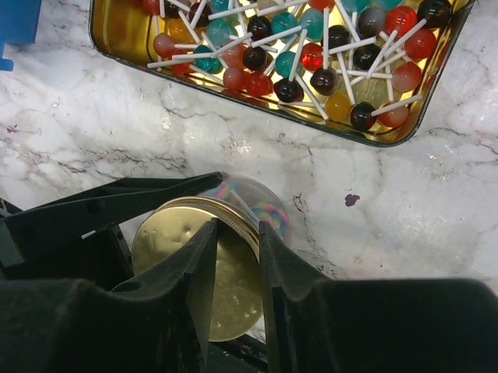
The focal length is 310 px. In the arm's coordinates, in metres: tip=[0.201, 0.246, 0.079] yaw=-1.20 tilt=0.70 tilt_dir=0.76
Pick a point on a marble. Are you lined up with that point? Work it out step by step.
Marble: at (87, 120)
Spot straight below the gripper: (240, 227)
Offset right in the image ≈ -0.150 m
Offset up in the image ≈ 0.054 m
Image right, in the arm's axes = (cos(yaw), sin(yaw)) = (cos(-1.20), sin(-1.20)) = (0.362, -0.932)
Image up, in the arm's axes = (-sin(yaw), cos(yaw)) = (0.932, 0.362)
Move = offset right * image right + offset up * image up = -0.150 * (0.362, -0.932) + 0.054 * (0.932, 0.362) = (-0.004, 0.159) m
Goal = tip + move = (0.201, 0.246) + (-0.004, 0.159) = (0.197, 0.405) m
Length of the move = sqrt((-0.004)^2 + 0.159^2) = 0.159 m
Lined up (within 0.02 m)? 0.159 >= 0.02, so no
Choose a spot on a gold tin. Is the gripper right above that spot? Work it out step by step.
Gold tin: at (175, 221)
Spot straight below the gripper: (240, 227)
Offset right in the image ≈ -0.035 m
Offset up in the image ≈ 0.001 m
Image right, in the arm's axes = (cos(yaw), sin(yaw)) = (cos(-1.20), sin(-1.20)) = (0.362, -0.932)
Image up, in the arm's axes = (-sin(yaw), cos(yaw)) = (0.932, 0.362)
Move = offset right * image right + offset up * image up = -0.035 * (0.362, -0.932) + 0.001 * (0.932, 0.362) = (-0.012, 0.033) m
Goal = tip + move = (0.201, 0.246) + (-0.012, 0.033) = (0.189, 0.279) m
Length of the move = sqrt((-0.012)^2 + 0.033^2) = 0.035 m
Lined up (within 0.02 m)? 0.035 >= 0.02, so no
